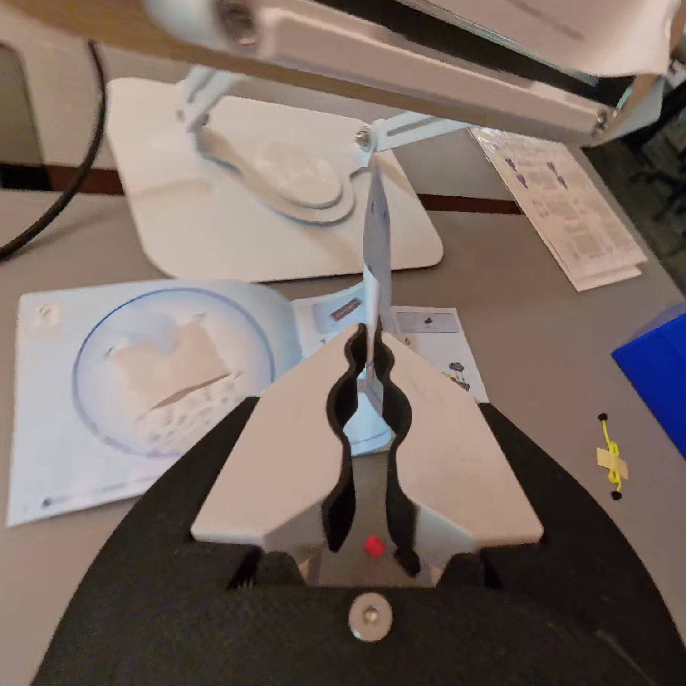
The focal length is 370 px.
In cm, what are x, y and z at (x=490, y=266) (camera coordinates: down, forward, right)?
(-7.2, 34.1, 14.3)

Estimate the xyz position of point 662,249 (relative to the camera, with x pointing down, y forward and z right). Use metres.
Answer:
(-0.649, 2.399, 2.253)

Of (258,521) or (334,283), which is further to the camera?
(334,283)

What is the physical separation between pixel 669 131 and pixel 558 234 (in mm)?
4923

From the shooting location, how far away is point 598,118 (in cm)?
18.6

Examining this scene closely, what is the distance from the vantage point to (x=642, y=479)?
0.283m

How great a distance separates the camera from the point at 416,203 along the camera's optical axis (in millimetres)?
336

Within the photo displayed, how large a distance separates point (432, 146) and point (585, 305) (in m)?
0.240

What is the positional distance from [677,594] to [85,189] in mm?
481

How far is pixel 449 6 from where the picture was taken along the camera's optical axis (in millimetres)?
128

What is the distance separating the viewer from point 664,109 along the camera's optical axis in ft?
9.822

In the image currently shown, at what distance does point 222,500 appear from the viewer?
0.071m

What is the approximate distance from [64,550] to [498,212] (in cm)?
43.3

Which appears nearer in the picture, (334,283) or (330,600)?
(330,600)

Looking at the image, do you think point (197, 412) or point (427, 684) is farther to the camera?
point (197, 412)

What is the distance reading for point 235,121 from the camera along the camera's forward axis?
28.9 cm

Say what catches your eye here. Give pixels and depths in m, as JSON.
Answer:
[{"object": "instruction booklet", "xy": [97, 404], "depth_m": 0.169}, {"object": "grey table", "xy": [531, 356], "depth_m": 0.304}]

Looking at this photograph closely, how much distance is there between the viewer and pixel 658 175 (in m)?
2.847
